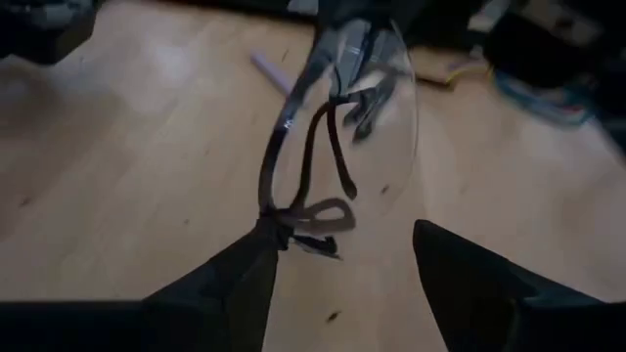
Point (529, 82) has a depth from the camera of 15.1 cm.
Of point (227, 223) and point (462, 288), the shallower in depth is point (462, 288).
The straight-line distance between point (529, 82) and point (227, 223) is 21.1 cm.
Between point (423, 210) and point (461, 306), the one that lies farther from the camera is point (423, 210).
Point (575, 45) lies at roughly 13.1 cm from the camera.
